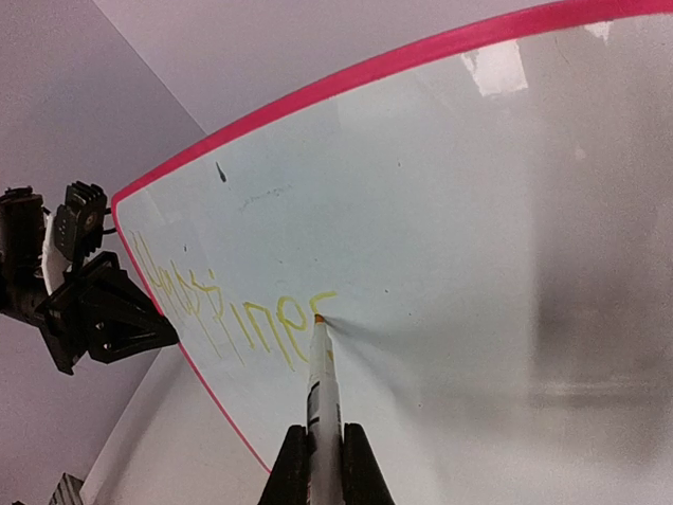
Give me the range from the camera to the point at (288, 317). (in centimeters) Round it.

Roughly 16 centimeters from the viewpoint.

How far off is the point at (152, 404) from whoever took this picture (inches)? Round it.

21 inches from the camera.

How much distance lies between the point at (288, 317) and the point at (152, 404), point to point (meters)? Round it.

That's roughly 0.53 meters.

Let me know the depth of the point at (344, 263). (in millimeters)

Looks like 123 millimeters.

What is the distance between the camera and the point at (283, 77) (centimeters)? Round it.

Estimated at 53 centimeters.

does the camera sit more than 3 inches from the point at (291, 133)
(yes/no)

Yes

